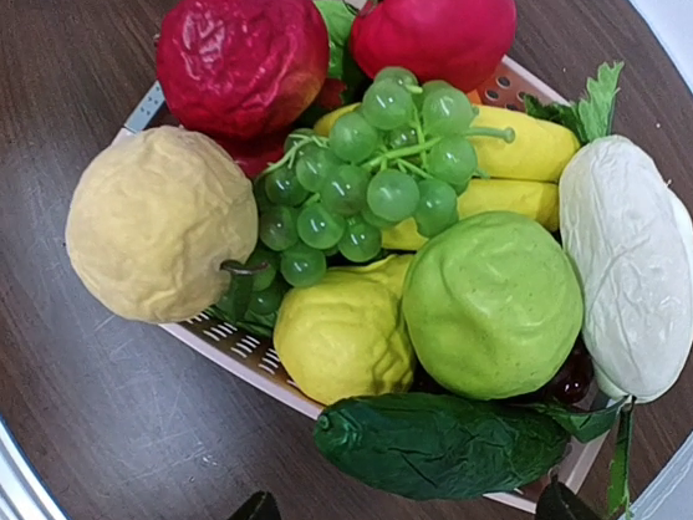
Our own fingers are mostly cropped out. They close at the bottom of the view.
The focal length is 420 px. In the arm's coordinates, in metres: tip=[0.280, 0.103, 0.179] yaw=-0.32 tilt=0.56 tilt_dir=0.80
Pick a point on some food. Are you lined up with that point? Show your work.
Food: pixel (164, 209)
Where the gripper would land: (389, 477)
Gap right in the image ≈ -0.068 m
Gap up in the image ≈ 0.080 m
Image right, in the arm's axes = (cos(yaw), sin(yaw)) = (cos(-0.32), sin(-0.32)) = (0.949, -0.315)
Image up, in the arm's axes = (-sin(yaw), cos(yaw)) = (0.315, 0.949)
Move = gap right × image right + gap up × image up = -0.068 × (0.949, -0.315) + 0.080 × (0.315, 0.949) = (-0.039, 0.097) m
Goal = tip + move = (0.280, 0.103) + (-0.039, 0.097) = (0.241, 0.200) m
Length of the move = √((-0.039)² + 0.097²) = 0.105 m
Lined up (within 0.02 m)? 0.105 ≥ 0.02, so no
